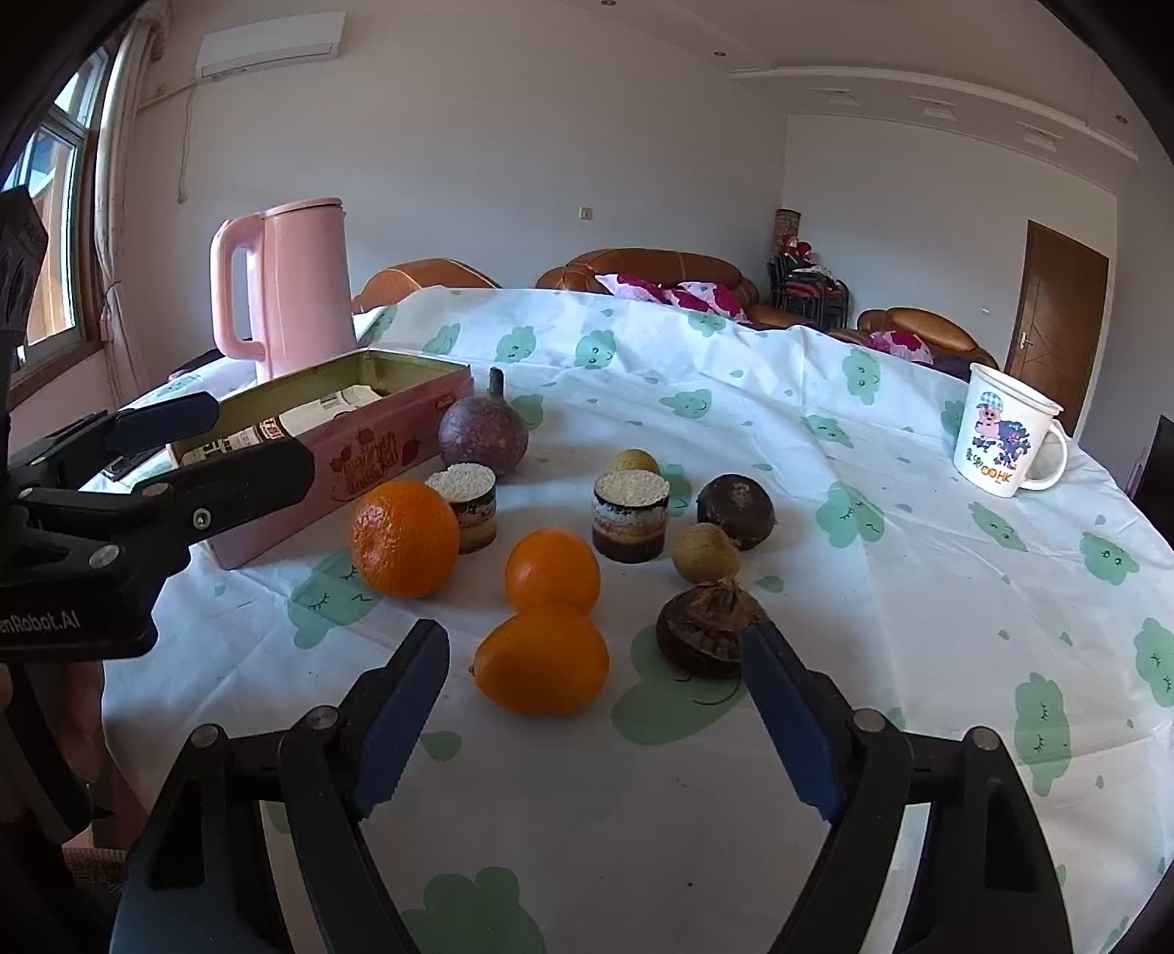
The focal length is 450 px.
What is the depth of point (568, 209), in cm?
251.2
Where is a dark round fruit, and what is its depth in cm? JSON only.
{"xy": [731, 501], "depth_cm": 20.5}
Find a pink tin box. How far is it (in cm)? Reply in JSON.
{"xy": [368, 445], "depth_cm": 23.0}
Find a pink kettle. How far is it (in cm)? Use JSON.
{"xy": [295, 246], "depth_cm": 34.9}
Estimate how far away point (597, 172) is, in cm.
247.3
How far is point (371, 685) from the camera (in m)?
0.08
